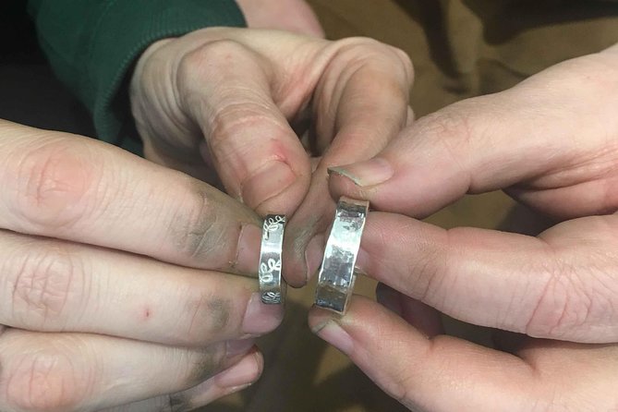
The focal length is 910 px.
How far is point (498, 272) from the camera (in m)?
0.180
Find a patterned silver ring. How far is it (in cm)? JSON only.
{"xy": [341, 255], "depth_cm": 17.7}
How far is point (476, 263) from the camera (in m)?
0.180
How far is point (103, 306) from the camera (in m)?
0.183
